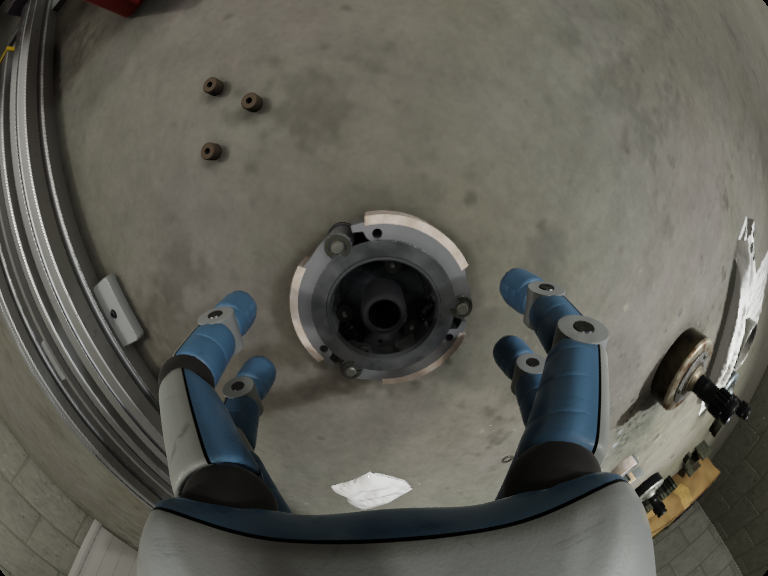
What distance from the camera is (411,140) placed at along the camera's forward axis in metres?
0.147

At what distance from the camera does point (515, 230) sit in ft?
0.553

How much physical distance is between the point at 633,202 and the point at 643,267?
0.063 m

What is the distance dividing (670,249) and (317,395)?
353mm

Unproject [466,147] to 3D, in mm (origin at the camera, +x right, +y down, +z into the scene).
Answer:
(48, -82, 149)

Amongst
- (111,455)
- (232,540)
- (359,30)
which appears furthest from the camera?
(111,455)

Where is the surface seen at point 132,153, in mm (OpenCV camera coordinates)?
(-180, -96, 133)

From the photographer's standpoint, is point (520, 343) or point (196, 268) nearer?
point (520, 343)

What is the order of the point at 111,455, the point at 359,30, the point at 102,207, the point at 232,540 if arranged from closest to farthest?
1. the point at 232,540
2. the point at 359,30
3. the point at 102,207
4. the point at 111,455

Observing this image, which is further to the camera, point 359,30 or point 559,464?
point 359,30

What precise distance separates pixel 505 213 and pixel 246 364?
0.172 m

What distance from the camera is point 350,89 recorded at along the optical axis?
0.442 feet

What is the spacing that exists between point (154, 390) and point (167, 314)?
0.087 metres

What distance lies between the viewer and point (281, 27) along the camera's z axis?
0.115m

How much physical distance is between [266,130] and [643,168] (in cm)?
28.1

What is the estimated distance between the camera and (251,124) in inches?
5.42

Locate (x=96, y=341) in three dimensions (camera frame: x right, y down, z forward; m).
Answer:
(-0.233, 0.043, 0.146)

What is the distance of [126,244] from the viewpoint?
15.6cm

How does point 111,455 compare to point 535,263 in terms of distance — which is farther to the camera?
point 111,455

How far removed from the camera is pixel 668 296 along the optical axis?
19.7 centimetres

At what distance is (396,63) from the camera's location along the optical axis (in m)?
0.129

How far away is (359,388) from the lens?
0.679ft
